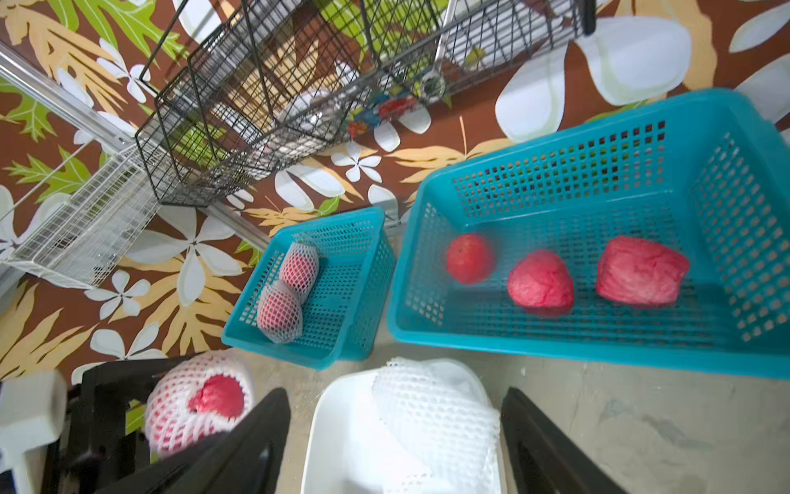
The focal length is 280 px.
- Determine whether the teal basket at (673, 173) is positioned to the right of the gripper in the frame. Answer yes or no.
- Yes.
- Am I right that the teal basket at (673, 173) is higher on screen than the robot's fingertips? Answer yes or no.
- Yes.
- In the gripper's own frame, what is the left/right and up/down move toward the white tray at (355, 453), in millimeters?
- 56 mm to the left / 332 mm down.
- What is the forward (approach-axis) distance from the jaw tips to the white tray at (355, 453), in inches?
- ~6.5 in.
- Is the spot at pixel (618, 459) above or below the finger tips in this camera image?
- Below.
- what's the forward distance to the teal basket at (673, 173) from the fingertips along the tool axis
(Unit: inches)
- ~10.6 in.
